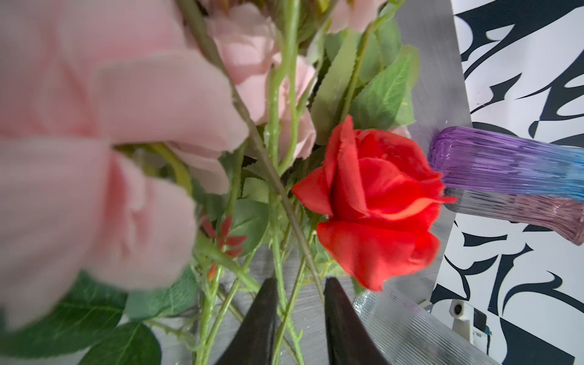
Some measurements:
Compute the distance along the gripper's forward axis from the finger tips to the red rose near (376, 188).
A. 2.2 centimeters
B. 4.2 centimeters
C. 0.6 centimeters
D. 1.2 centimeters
A
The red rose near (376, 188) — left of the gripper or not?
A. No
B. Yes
A
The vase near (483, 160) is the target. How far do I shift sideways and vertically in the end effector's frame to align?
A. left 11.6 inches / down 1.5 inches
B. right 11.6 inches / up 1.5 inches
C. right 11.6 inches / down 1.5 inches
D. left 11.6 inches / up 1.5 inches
C
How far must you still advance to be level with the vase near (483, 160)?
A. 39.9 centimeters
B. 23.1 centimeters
B
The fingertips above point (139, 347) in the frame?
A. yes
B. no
A
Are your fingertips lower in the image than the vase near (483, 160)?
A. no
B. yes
B
